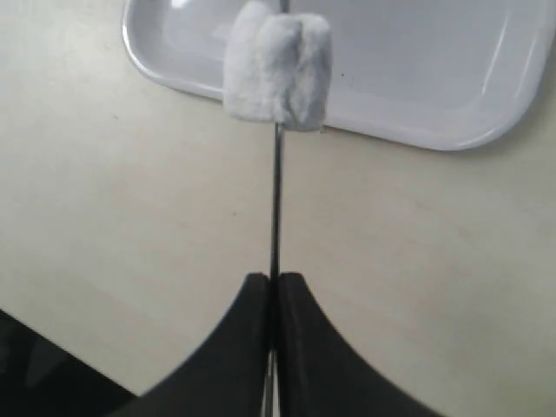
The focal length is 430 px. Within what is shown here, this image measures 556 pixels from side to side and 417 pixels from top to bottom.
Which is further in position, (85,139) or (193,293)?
(85,139)

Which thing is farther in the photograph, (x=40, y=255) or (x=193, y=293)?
(x=40, y=255)

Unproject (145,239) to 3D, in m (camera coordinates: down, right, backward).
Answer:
(0.027, -0.072, -0.236)

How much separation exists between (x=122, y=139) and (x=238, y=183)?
2.93 inches

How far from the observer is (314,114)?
9.5 cm

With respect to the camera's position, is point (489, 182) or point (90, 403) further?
point (90, 403)

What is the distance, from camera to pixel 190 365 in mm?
73

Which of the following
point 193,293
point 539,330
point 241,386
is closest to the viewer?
point 241,386

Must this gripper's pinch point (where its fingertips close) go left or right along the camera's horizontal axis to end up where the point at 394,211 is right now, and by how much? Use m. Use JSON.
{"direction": "right", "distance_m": 0.054}

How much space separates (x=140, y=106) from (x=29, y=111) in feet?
0.255

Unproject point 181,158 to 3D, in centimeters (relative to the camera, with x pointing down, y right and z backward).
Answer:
(-1.7, -5.1, -22.9)

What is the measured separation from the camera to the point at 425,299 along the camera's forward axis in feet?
0.623

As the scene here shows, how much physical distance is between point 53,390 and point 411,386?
0.667 ft

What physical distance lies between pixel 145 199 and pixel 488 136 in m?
0.171

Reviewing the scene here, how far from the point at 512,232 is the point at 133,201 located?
0.187 metres

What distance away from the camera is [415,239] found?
19.1cm

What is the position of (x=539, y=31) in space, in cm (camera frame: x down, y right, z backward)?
(-6.3, 10.5, -17.2)

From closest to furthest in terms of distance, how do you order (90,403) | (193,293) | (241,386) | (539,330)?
(241,386) → (539,330) → (193,293) → (90,403)

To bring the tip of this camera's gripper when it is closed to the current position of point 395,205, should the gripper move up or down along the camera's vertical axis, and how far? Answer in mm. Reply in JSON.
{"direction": "up", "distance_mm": 25}

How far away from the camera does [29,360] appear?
0.259 m

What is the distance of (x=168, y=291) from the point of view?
0.231 metres

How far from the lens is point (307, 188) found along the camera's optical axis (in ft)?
0.679

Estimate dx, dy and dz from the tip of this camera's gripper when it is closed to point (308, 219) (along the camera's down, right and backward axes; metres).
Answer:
(-0.018, 0.016, -0.087)

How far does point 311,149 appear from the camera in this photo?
0.206m

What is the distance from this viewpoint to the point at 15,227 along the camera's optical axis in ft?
0.869

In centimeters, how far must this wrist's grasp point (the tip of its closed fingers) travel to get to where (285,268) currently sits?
9.0

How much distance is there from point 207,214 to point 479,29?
0.151 m
